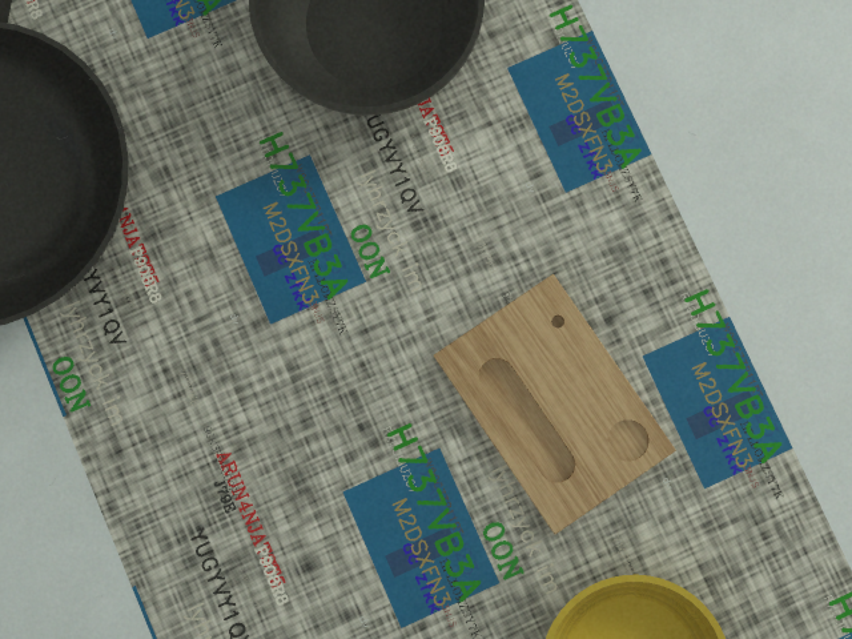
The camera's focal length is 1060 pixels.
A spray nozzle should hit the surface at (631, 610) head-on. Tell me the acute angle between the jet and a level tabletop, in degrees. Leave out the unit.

90

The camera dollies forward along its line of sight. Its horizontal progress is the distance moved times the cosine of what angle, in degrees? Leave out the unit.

83

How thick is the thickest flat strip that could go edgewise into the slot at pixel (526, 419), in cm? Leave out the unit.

1.9

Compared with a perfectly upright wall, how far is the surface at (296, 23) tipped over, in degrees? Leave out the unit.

51

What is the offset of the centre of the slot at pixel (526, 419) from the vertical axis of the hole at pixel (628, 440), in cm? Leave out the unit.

5.3

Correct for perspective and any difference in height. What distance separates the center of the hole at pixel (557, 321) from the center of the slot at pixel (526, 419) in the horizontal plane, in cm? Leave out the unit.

5.3

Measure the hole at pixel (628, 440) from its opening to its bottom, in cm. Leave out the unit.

0.3

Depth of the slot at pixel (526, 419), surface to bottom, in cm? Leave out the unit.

0.6

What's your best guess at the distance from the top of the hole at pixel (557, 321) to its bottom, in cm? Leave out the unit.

0.6

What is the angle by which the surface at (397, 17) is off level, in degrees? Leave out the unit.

0

